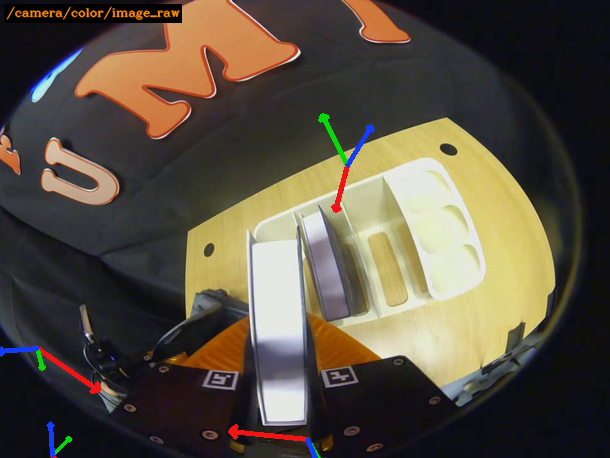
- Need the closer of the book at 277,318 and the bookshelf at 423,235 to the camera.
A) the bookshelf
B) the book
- B)
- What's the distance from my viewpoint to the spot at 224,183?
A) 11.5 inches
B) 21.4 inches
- B)
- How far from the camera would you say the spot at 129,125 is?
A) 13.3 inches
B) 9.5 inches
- B)
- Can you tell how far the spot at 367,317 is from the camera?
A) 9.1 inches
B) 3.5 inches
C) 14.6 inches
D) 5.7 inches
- C)
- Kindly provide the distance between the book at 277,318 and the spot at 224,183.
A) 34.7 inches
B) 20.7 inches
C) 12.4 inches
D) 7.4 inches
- B)
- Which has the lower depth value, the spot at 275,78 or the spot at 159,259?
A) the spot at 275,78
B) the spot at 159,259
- A)
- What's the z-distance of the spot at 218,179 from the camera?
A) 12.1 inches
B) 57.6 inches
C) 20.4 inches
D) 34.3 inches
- C)
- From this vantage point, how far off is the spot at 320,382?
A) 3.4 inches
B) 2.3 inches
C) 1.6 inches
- B)
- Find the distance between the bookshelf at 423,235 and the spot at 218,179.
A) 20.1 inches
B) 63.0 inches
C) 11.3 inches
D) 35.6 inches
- A)
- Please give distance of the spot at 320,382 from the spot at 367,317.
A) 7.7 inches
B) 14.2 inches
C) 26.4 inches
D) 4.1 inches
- B)
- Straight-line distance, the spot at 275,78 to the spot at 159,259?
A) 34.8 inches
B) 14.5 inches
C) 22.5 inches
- A)
